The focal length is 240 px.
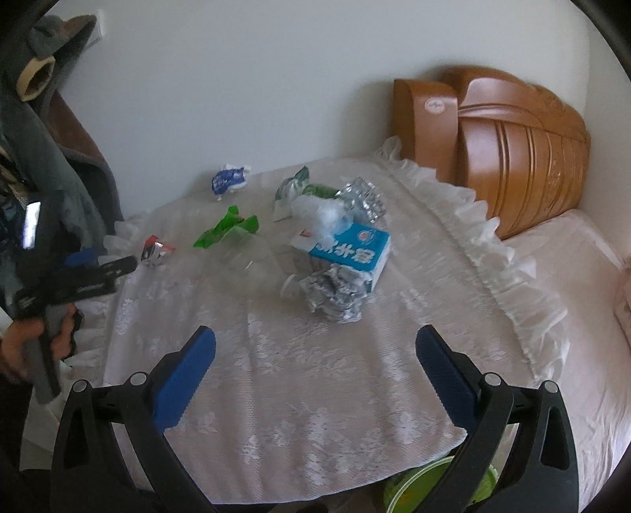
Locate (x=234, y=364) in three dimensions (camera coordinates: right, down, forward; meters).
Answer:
(-0.084, 0.110, 0.232)

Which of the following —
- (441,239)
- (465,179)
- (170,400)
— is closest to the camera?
(170,400)

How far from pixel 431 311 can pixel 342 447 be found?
16.8cm

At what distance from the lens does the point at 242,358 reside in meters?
0.236

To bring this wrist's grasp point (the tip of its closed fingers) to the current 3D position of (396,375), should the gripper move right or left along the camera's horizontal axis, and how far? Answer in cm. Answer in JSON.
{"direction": "right", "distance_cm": 7.8}

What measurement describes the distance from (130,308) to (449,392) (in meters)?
0.398

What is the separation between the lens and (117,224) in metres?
0.436

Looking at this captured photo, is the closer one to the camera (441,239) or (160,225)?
(441,239)

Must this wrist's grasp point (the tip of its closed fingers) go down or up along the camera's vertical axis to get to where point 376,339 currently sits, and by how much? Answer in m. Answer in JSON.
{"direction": "down", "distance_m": 0.044}

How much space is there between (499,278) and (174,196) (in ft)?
2.136

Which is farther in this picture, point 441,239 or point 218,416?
point 441,239

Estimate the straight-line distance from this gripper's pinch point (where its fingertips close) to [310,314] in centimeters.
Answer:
13.6

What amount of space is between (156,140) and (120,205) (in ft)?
0.650

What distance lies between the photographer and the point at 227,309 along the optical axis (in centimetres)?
27.8

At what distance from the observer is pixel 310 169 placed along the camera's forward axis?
50.7cm

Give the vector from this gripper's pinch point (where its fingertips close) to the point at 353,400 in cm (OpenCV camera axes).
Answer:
(3.5, 9.3, 6.7)

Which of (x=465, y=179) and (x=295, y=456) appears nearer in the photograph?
(x=295, y=456)

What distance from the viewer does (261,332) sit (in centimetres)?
25.5

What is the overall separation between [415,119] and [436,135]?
67 mm

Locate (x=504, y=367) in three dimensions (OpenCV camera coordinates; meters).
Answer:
(0.203, 0.114, 0.181)

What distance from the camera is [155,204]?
19.51 inches

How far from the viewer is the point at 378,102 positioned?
0.461m

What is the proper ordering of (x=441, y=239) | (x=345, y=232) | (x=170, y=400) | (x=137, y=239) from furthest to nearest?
1. (x=137, y=239)
2. (x=441, y=239)
3. (x=345, y=232)
4. (x=170, y=400)

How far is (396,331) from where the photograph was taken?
0.236 meters

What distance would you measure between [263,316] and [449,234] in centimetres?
27.7

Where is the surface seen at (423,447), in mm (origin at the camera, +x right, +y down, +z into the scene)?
(97, 166, 153)

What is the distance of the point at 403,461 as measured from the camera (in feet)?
0.484
